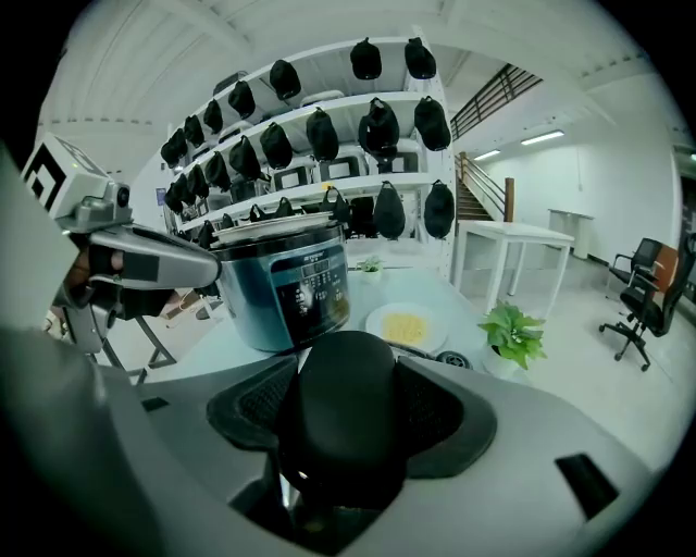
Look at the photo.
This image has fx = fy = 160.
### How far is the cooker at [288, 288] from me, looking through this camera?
196 millimetres

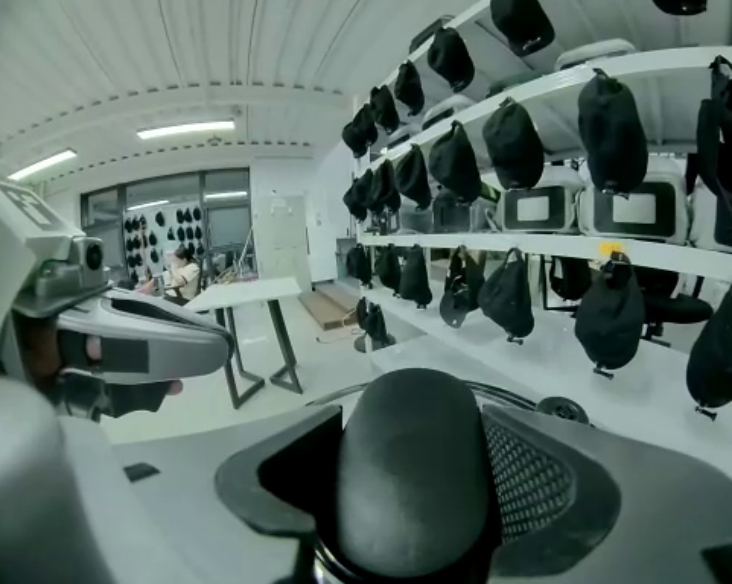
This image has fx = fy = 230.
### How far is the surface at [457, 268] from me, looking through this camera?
744 millimetres

